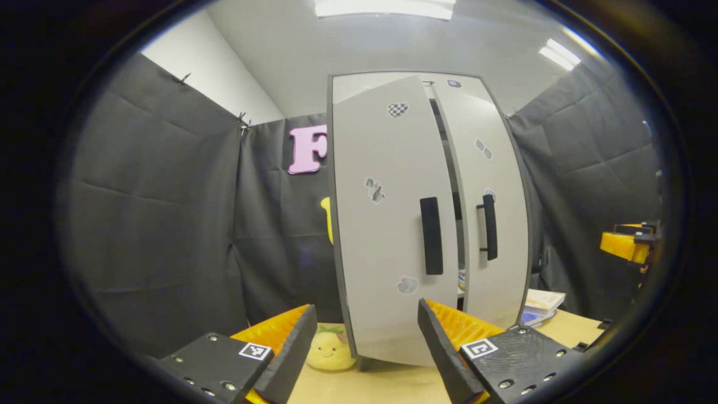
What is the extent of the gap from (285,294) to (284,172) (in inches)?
31.15

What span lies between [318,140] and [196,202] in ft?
2.68

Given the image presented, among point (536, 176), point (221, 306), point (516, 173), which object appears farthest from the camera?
point (536, 176)

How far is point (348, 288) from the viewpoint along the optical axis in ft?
1.49

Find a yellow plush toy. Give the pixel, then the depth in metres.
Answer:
(331, 350), 0.532 metres

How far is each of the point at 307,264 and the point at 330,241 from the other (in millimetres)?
192

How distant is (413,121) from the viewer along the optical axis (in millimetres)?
437

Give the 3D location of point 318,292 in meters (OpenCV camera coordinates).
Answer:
(-0.226, 0.564, 0.991)

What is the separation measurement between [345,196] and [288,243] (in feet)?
2.26

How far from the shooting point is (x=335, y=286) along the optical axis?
1009 millimetres

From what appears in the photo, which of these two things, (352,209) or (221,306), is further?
(221,306)

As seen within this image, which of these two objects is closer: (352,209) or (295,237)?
(352,209)

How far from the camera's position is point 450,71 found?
502mm

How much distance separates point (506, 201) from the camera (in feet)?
1.42

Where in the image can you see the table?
[373, 396]

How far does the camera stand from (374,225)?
447 millimetres

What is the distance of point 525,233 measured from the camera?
0.43m

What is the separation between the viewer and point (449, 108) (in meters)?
0.48

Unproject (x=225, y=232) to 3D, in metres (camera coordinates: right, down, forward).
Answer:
(-0.721, 0.178, 0.892)
